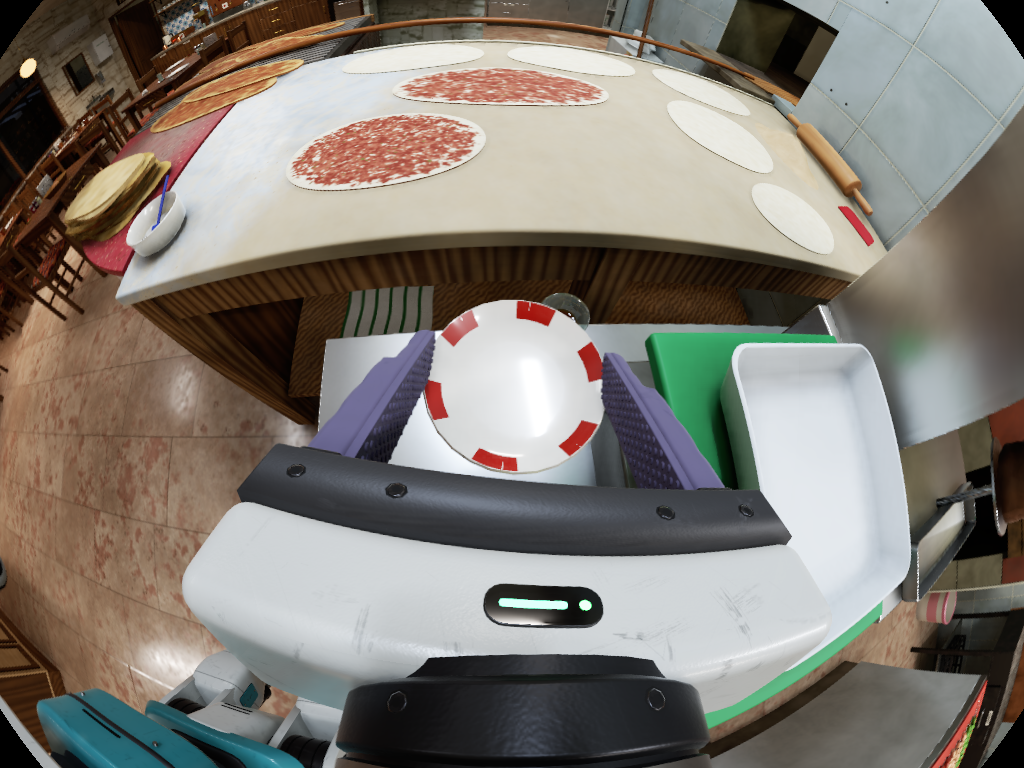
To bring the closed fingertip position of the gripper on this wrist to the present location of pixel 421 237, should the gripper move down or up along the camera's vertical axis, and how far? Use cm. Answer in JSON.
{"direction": "up", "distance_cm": 17.7}

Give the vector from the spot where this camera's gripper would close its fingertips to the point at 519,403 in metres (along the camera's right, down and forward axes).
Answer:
(0.000, 0.024, -0.002)

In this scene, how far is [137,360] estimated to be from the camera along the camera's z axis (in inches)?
47.73

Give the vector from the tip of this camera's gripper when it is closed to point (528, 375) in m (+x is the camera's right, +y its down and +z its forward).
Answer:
(0.006, 0.008, 0.005)

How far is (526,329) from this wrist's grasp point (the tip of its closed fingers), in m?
0.024

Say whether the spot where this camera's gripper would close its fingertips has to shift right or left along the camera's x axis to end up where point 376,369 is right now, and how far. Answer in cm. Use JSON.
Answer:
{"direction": "left", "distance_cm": 6.0}

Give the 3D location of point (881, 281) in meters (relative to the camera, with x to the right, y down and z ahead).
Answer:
(0.426, -0.118, 0.254)

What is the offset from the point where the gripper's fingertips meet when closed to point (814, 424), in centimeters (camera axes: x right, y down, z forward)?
(24.7, 4.7, 2.1)

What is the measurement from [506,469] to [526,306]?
0.321ft

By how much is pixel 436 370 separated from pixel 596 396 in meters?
0.091

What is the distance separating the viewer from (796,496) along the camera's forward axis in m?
0.206

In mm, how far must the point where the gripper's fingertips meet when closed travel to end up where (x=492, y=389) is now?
22

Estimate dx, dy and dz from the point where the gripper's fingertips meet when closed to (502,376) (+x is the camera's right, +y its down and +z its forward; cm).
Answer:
(-0.9, 0.9, 0.3)

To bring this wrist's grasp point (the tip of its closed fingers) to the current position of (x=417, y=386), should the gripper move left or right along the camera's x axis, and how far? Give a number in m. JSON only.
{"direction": "left", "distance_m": 0.048}

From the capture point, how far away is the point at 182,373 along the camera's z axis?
1.223m

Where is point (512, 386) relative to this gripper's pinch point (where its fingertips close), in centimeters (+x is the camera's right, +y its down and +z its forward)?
(-0.4, 1.5, 0.2)

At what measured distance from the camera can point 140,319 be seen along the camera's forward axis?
129.5 cm

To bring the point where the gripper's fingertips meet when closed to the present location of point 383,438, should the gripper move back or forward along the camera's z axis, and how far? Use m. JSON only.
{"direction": "back", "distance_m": 0.087}

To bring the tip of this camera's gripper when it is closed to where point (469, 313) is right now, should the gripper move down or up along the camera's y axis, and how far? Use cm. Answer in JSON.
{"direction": "up", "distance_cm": 2.8}

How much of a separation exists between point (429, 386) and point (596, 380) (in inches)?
3.69
